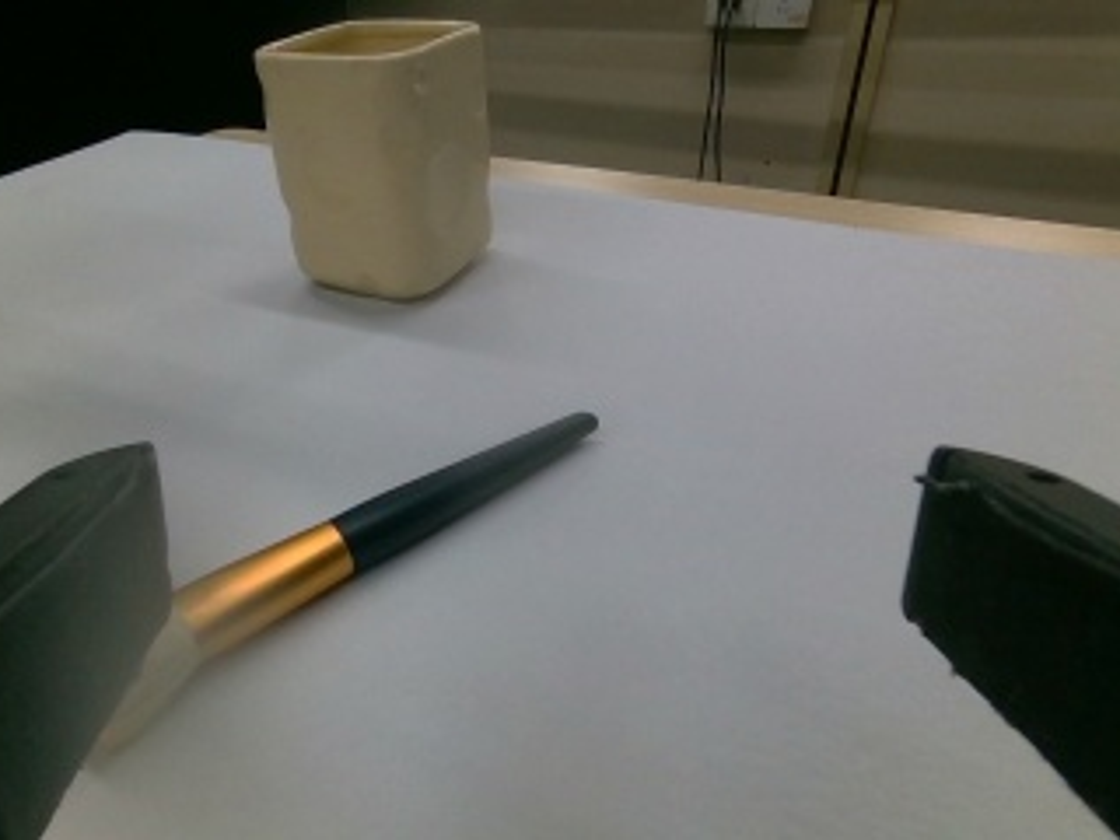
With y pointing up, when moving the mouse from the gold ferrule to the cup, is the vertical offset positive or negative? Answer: positive
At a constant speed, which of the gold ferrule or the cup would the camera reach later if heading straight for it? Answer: the cup
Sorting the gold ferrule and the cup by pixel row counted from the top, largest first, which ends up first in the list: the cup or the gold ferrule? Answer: the gold ferrule
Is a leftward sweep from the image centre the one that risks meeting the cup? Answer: yes
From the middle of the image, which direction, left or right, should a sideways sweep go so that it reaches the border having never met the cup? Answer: right
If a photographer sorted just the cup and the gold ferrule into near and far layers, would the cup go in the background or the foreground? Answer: the background
